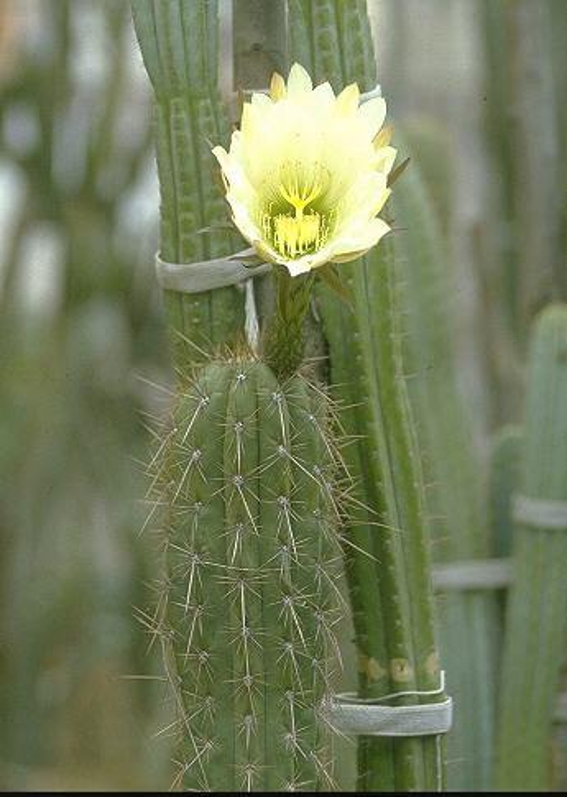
Estimate the camera's range to the white plastic tie at [391, 715].
A) 5 ft
B) 8 ft
A
For this image, determine the depth of the tall cactus stem at [250, 579].
A) 3 ft
B) 8 ft
C) 5 ft
D) 1 ft
C
Depth of the yellow flower from the viewer?
A) 26 ft
B) 5 ft
C) 15 ft
D) 8 ft
B
